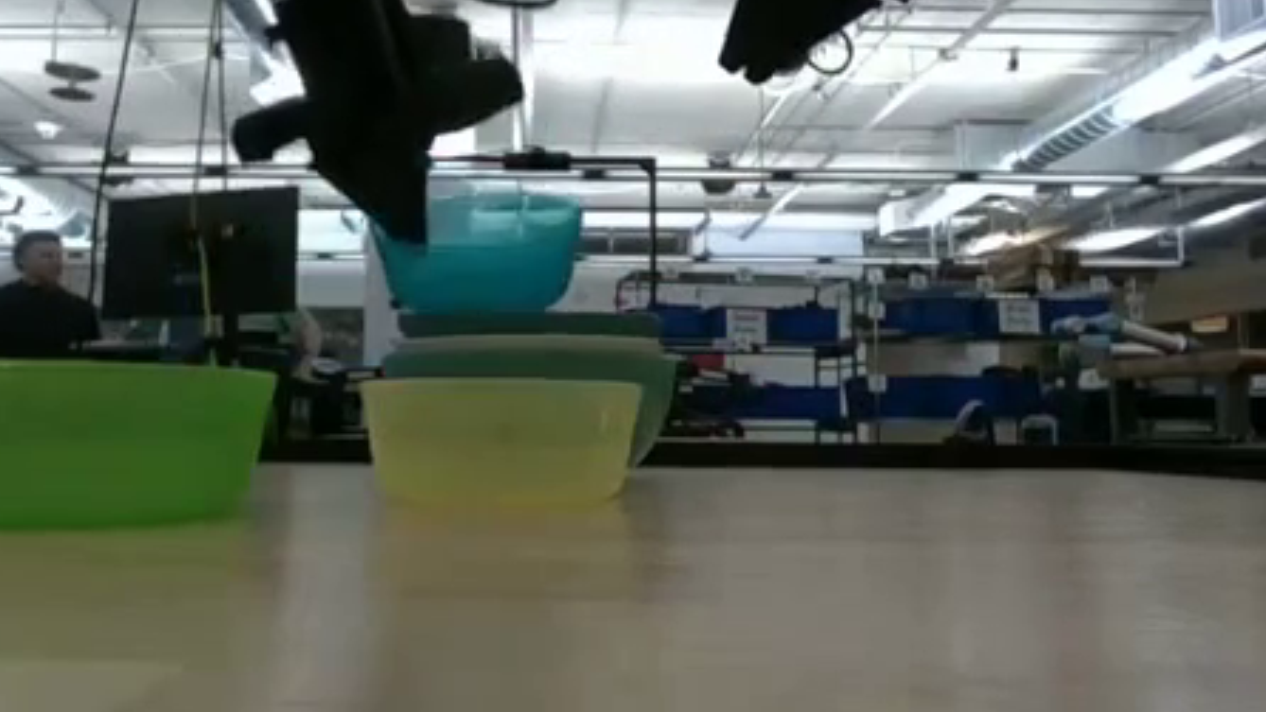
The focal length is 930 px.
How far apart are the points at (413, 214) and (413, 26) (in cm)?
10.3
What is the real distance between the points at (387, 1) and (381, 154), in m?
0.085
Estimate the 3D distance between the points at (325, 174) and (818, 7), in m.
0.284
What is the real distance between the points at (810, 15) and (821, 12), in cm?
0.6
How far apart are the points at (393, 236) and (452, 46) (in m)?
0.116
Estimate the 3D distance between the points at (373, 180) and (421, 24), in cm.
9.3
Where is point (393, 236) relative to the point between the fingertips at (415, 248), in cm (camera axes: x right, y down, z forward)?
-1.2, -0.6, -0.8
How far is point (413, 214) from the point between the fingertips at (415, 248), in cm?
2.6
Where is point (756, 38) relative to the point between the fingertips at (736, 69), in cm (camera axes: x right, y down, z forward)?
0.3, -0.7, -3.2
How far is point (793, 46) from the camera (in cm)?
49.7
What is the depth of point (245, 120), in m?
0.544
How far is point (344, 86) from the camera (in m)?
0.486
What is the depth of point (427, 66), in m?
0.516
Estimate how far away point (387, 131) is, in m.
0.498
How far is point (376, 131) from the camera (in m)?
0.509
